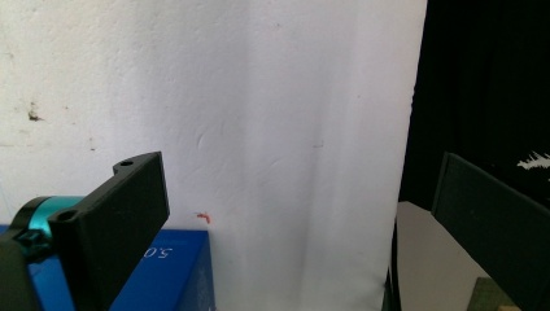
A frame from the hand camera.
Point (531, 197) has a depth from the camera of 65 millimetres.
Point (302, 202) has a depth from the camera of 211 millimetres.
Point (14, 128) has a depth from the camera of 196 millimetres.
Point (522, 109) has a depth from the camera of 246 millimetres.
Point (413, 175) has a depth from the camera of 286 millimetres.
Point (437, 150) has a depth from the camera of 271 millimetres.
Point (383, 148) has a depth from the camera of 197 millimetres.
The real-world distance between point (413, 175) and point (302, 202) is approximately 142 millimetres.
